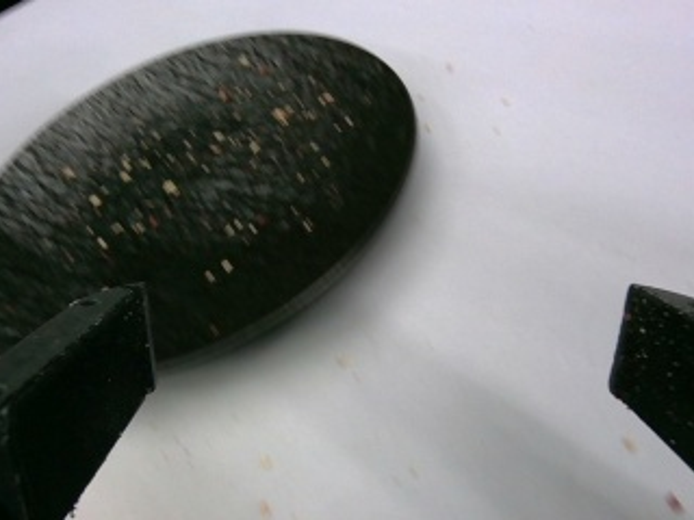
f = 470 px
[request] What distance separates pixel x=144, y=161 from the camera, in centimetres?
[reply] Roughly 23.7 centimetres.
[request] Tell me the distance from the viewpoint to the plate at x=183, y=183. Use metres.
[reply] Somewhere near 0.221 metres.
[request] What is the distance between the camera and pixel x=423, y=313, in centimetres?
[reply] The depth is 16.4 centimetres.
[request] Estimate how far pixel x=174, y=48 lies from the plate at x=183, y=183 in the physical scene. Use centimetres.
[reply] About 16.4 centimetres.
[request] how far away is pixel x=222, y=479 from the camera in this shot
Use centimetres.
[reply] Maybe 14.3 centimetres.
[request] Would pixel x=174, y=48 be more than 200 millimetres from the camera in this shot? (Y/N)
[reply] Y
